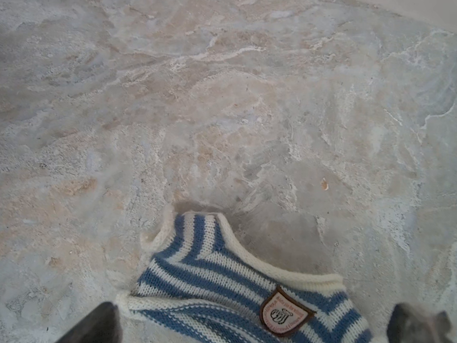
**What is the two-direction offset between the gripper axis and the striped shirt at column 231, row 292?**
Move 0.4 inches left and 3.9 inches down.

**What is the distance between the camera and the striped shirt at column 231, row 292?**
8.6 inches or so.

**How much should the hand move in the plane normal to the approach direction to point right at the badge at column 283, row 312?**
Go 1.1 inches right and 4.1 inches down.

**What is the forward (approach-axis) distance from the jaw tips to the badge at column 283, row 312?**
Something like 3.1 inches.

